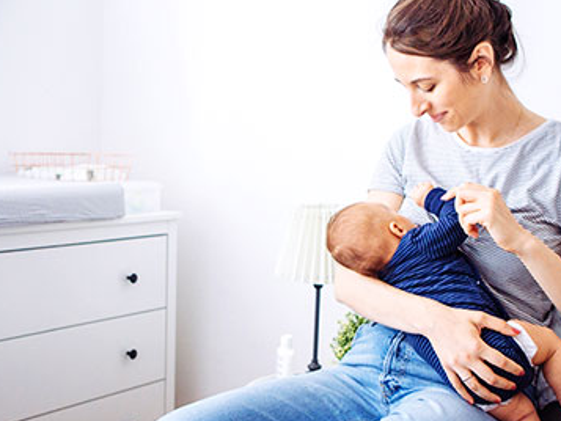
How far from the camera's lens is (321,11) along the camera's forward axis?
204 centimetres

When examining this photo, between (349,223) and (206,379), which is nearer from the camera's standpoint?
(349,223)

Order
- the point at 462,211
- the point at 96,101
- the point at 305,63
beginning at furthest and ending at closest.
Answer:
the point at 96,101 > the point at 305,63 > the point at 462,211

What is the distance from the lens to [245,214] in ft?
7.45

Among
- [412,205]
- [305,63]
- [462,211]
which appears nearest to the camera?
[462,211]

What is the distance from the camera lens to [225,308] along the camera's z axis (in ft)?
7.71

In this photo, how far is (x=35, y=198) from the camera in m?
1.77

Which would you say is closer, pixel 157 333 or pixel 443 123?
pixel 443 123

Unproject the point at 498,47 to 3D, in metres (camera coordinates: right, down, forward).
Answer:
(0.37, -0.27, 1.21)

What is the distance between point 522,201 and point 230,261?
1.27 meters

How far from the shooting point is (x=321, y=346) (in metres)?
2.08

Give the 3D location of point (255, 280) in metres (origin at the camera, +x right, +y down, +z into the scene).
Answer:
(-0.08, 0.22, 2.26)

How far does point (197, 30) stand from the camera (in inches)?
92.9

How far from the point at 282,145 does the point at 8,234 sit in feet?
2.68

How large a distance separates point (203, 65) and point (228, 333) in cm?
88

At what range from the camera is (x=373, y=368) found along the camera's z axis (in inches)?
46.7

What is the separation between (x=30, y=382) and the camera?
185cm

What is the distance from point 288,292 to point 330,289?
0.18 m

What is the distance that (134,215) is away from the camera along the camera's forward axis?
2.05 m

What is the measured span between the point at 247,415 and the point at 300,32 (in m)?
1.29

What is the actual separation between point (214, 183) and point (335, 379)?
4.12ft

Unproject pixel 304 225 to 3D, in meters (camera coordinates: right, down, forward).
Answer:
(0.06, 0.04, 1.71)
